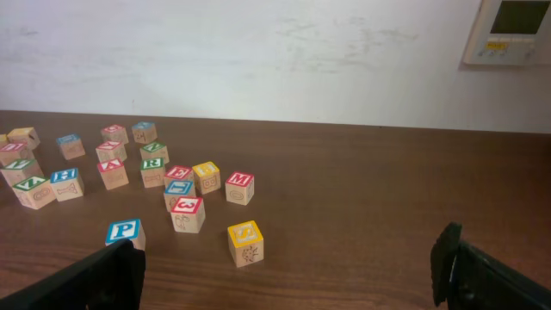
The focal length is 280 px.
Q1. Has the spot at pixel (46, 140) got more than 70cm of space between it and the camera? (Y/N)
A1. N

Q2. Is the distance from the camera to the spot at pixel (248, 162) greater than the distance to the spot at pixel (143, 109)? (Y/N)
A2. N

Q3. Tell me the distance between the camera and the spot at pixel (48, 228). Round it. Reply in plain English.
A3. The spot at pixel (48, 228) has a depth from the camera of 33cm.

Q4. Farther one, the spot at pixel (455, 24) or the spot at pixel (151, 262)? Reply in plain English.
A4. Of the pair the spot at pixel (455, 24) and the spot at pixel (151, 262), the one farther out is the spot at pixel (455, 24).

